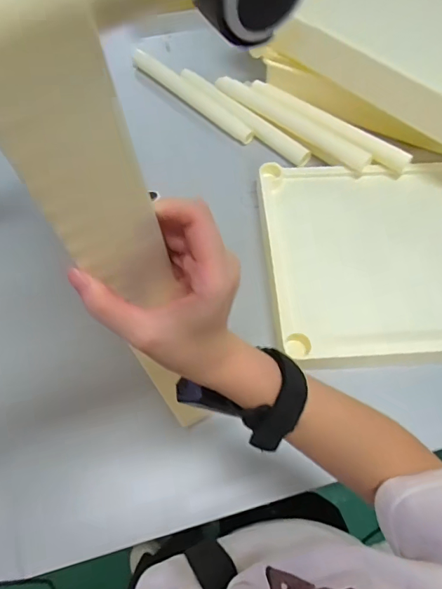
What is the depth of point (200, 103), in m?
0.784
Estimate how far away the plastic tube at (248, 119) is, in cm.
77.6
